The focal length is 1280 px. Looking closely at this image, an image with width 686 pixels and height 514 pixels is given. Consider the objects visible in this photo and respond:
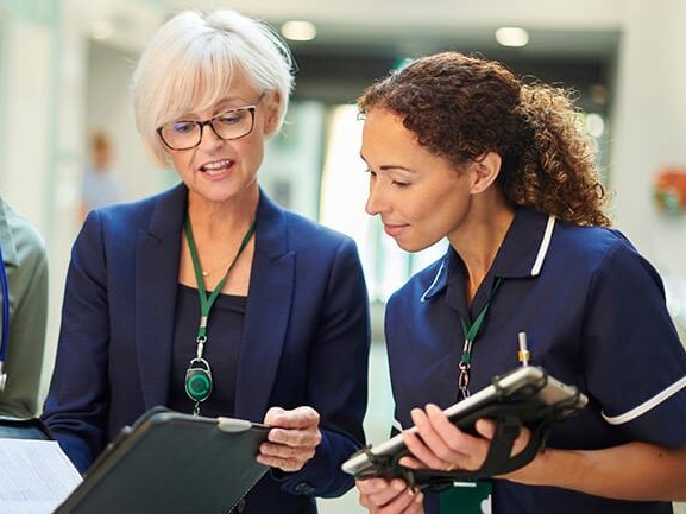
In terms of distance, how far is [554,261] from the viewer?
2.05 meters

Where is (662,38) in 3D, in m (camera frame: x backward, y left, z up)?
(-10.43, -2.56, 1.75)

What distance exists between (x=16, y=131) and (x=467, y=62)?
19.6 feet

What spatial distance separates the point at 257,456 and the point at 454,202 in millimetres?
521

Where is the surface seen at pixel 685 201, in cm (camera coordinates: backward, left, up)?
(-1023, -269, 44)

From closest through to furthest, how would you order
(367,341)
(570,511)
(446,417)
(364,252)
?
(446,417) < (570,511) < (367,341) < (364,252)

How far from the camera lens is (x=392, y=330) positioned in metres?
2.26

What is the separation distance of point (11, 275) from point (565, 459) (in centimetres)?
115

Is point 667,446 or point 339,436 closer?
point 667,446

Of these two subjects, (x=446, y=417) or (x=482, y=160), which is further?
(x=482, y=160)

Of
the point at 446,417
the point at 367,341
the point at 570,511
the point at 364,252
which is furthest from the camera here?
the point at 364,252

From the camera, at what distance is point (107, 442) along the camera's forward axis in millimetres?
2416

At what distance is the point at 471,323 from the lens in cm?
213

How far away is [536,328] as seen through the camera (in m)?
2.02

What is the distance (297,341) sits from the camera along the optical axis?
235cm

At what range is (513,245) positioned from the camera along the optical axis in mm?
2111

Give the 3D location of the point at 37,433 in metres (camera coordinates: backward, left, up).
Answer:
(-2.13, 0.51, -0.30)

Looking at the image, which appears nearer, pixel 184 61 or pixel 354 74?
pixel 184 61

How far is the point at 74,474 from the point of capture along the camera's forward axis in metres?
2.11

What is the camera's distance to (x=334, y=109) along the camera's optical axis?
14.2 m

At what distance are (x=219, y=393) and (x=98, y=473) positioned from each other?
0.71 meters

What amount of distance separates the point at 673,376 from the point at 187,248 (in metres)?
0.96

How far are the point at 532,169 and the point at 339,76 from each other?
39.3 feet
